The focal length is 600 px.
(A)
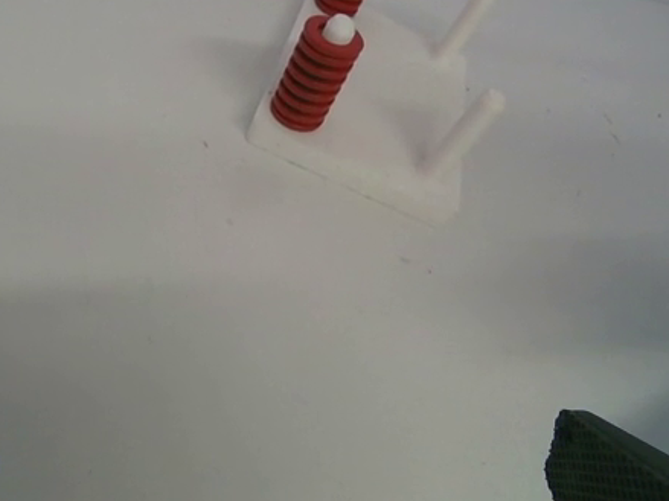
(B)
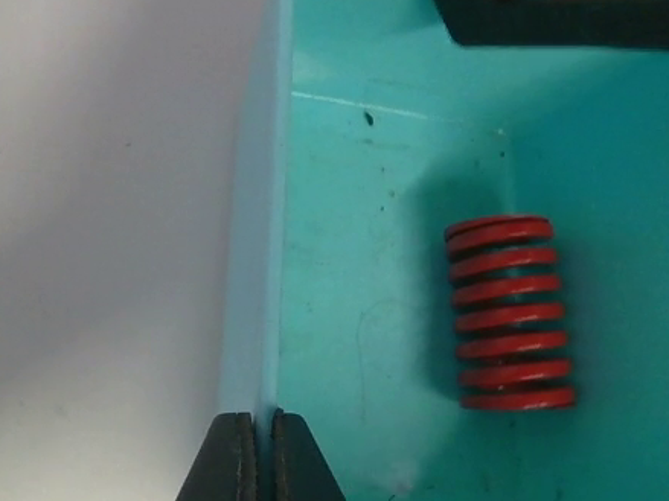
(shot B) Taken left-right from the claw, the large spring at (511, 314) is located 0.063m right.
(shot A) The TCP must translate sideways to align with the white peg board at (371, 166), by 0.058m right.
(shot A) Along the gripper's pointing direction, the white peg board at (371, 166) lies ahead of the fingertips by 0.228m.
